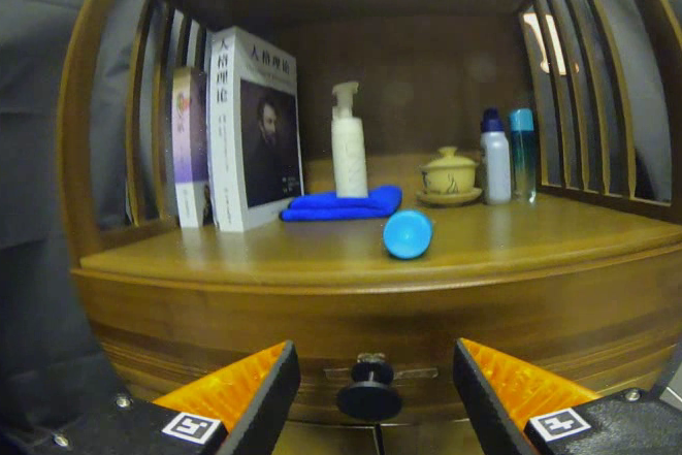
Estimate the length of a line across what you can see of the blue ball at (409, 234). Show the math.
Real span: about 3.3 cm
Edges: (382, 234), (432, 234)
Apparent span = 432 - 382 = 50 px
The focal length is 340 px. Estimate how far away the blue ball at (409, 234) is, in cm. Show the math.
Depth = focal length * real span / apparent span = 340 * 3.3 / 50 = 22.4 cm
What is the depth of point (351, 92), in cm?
44.5
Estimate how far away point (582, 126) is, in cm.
36.5
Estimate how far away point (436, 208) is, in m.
0.422
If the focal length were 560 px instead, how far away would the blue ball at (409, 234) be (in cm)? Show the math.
Depth = focal length * real span / apparent span = 560 * 3.3 / 50 = 37.0 cm
